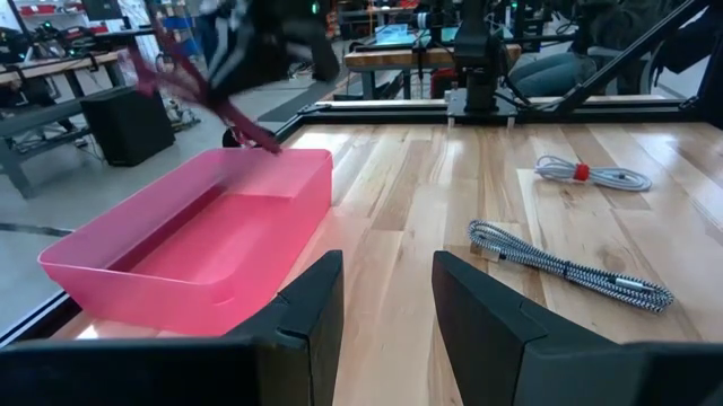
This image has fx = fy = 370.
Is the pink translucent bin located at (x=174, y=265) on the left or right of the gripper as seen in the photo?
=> Left
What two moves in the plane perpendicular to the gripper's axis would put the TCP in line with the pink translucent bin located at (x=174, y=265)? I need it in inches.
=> 8.2 inches left / 5.1 inches down
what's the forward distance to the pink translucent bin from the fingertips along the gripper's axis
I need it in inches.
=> Approx. 9.3 inches
